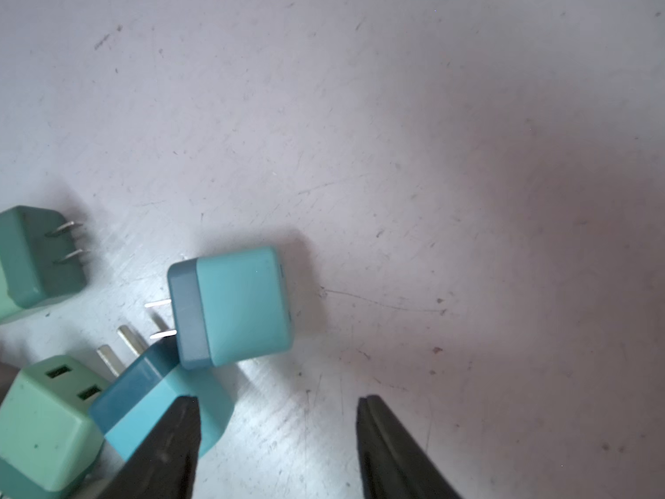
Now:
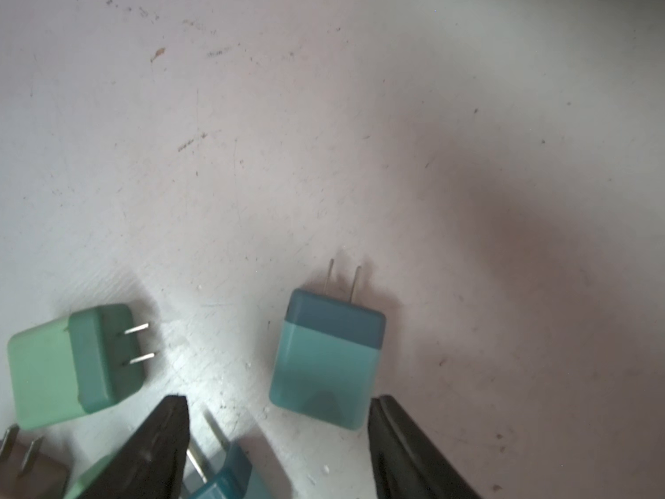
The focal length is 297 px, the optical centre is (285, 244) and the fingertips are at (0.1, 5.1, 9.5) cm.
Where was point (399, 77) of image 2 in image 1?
out of view
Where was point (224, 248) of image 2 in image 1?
[150, 145]
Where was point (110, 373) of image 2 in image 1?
[39, 269]
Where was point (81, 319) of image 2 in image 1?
[3, 219]
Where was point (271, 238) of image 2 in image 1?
[197, 128]
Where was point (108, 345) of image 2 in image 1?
[34, 244]
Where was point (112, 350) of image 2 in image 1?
[40, 249]
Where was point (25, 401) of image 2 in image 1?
out of view
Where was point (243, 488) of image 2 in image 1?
[177, 362]
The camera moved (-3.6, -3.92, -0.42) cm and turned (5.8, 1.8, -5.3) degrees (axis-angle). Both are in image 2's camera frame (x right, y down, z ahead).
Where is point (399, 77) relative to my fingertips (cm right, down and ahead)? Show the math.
Match in image 1: out of view, so can't triangulate
Estimated depth ≈ 16.2 cm
Right of the camera ≈ 6.3 cm
Down from the camera ≈ -8.5 cm
Offset = (right, down, depth) - fingertips = (6.3, -8.5, 16.2) - (0.1, 5.1, 9.5) = (6.2, -13.6, 6.7) cm
Would the fingertips close on that exact spot? no
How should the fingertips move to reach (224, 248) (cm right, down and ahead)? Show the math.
Match in image 1: (150, 145)
Lens distortion: small, but non-square pixels can throw off triangulation
Estimated depth ≈ 15.5 cm
Right of the camera = (x - centre x) * depth / focal length = (224 - 285) * 15.5 / 297 = -3.2 cm
Down from the camera = (y - centre y) * depth / focal length = (248 - 244) * 15.5 / 297 = 0.2 cm
Offset = (right, down, depth) - fingertips = (-3.2, 0.2, 15.5) - (0.1, 5.1, 9.5) = (-3.3, -4.9, 6.0) cm
Would the fingertips close on that exact spot? no
